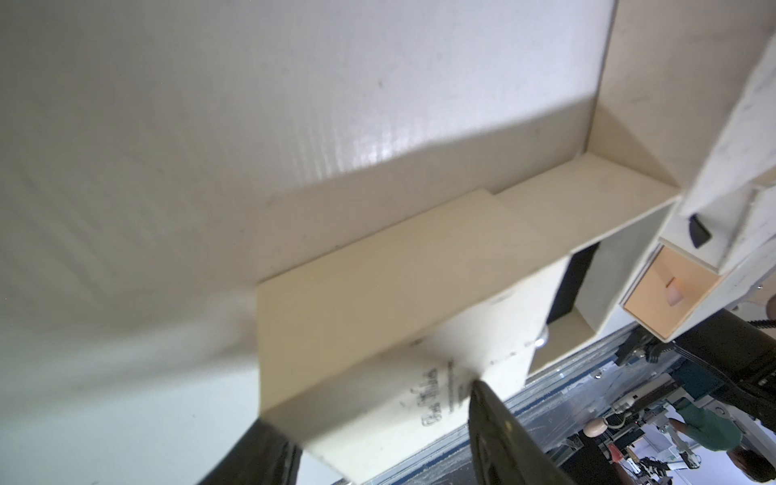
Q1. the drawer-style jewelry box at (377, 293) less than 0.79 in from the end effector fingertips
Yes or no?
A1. No

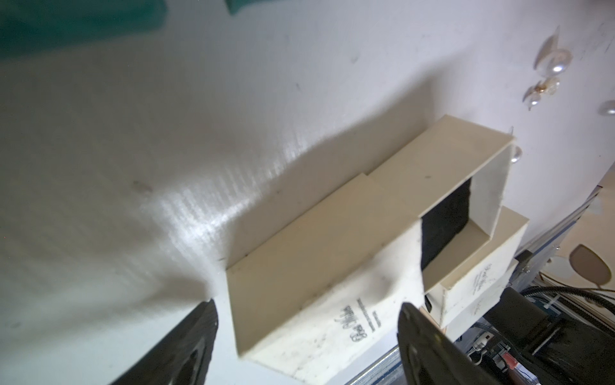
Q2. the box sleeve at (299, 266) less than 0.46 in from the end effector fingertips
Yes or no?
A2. No

